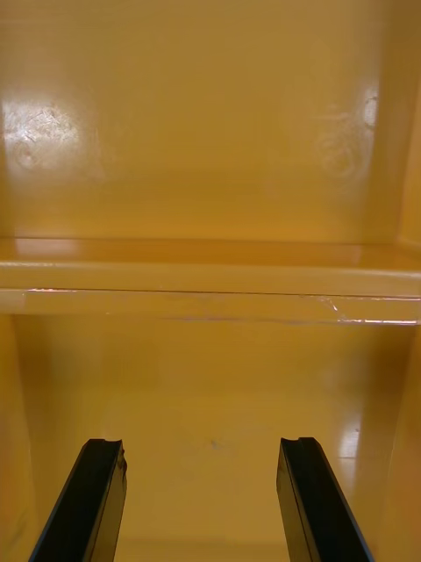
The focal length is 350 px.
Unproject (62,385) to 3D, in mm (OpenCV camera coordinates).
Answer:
(-110, 82, 271)

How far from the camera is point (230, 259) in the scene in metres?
0.194

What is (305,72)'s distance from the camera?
217 millimetres

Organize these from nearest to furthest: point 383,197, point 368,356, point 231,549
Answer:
point 383,197 < point 368,356 < point 231,549

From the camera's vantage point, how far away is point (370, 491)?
288 millimetres

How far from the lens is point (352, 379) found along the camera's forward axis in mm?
265

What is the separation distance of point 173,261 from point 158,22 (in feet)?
0.497

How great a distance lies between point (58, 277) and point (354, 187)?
0.196 m

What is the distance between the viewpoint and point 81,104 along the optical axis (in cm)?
22.4

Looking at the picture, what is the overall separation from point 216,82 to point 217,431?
0.254m

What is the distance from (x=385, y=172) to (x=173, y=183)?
14.3 cm

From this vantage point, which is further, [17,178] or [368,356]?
[368,356]

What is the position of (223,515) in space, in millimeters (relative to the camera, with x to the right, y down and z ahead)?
(17, 203, 296)

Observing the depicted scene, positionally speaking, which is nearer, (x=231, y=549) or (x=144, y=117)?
(x=144, y=117)

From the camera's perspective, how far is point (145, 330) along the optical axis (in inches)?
10.18

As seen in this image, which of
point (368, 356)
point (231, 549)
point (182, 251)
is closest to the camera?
point (182, 251)

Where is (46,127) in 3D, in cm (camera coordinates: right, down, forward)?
(-10.4, -10.1, 22.8)

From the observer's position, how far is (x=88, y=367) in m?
0.267

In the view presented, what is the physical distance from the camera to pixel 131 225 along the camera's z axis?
0.241m

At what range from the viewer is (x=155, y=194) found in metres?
0.236

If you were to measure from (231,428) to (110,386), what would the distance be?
101 millimetres

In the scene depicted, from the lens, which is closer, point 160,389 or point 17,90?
point 17,90

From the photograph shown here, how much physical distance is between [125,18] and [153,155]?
8.3cm
